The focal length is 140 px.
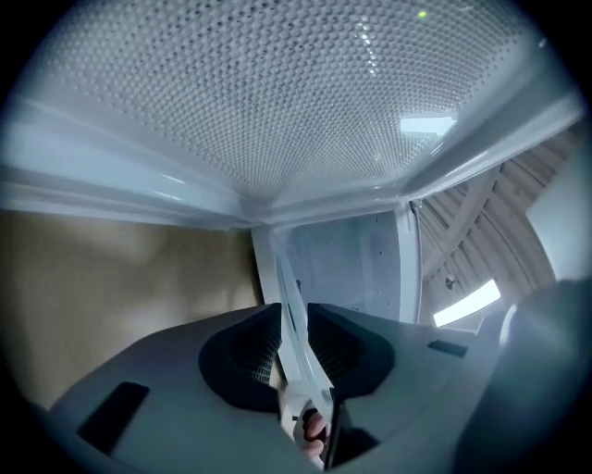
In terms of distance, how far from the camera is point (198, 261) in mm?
121

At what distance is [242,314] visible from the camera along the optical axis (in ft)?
0.259

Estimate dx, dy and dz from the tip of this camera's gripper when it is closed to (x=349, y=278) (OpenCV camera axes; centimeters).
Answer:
(15.6, 7.5, 30.1)

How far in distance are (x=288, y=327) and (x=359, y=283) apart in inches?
11.26

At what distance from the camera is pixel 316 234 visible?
0.414m

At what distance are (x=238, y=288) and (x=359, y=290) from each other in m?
0.371

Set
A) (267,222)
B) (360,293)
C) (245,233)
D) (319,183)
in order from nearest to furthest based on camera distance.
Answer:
(319,183), (267,222), (245,233), (360,293)

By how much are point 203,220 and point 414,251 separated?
24.9 cm

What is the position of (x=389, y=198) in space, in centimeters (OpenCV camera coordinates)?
(9.5, -4.0, 12.5)

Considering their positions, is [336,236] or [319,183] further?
[336,236]

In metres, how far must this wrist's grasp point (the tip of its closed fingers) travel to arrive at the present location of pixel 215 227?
0.119

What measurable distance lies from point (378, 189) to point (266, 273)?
177 mm

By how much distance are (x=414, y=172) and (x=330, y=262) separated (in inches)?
14.18

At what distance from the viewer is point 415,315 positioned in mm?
159

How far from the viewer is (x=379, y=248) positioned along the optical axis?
0.961ft

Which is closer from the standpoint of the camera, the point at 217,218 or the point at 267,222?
the point at 217,218

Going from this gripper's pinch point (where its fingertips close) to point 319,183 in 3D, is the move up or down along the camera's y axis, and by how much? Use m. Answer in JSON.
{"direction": "up", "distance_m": 0.091}

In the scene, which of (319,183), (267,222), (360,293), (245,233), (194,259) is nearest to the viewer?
(319,183)

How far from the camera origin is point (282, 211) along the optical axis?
0.140 m

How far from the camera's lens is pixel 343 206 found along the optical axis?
0.475ft

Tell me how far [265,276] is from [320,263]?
0.248 m

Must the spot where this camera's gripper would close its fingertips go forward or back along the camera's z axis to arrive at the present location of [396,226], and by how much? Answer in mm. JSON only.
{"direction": "forward", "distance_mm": 54}

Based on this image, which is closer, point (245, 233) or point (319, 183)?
point (319, 183)

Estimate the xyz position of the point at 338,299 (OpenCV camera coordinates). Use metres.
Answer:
(0.131, 0.198, 0.412)

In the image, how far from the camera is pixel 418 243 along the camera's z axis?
0.511 feet

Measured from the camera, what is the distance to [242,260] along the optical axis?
19.6 centimetres

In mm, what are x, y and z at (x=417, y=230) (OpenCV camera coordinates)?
(165, -8, 155)
